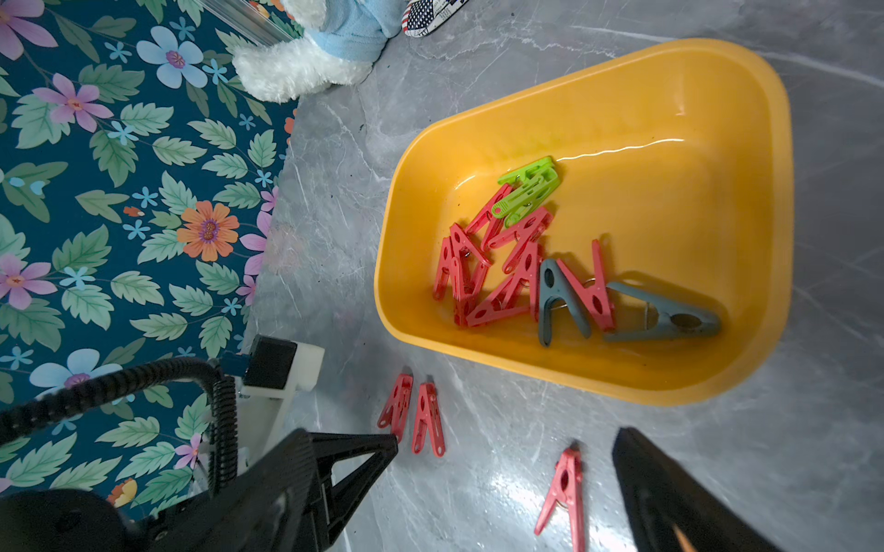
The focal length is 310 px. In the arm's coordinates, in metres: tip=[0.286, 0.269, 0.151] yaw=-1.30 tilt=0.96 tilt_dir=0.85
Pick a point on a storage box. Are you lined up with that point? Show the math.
Storage box: at (775, 191)
Spot straight below the gripper: (590, 405)
Offset right in the picture ≈ 0.096 m
Offset up in the picture ≈ 0.084 m
Picture right, in the arm's axes = (cos(yaw), sin(yaw)) = (cos(-1.30), sin(-1.30)) = (0.267, -0.964)
Picture up, in the arm's axes = (-sin(yaw), cos(yaw)) = (0.964, 0.267)
Move = offset right · picture right + offset up · picture up = 0.096 · (0.267, -0.964) + 0.084 · (0.964, 0.267) = (0.107, -0.070) m
New position = tip + move = (0.286, 0.269) + (0.107, -0.070) = (0.393, 0.199) m
Length of the move = √(0.107² + (-0.070)²) = 0.128 m
Lined up (within 0.02 m)? 0.128 ≥ 0.02, so no
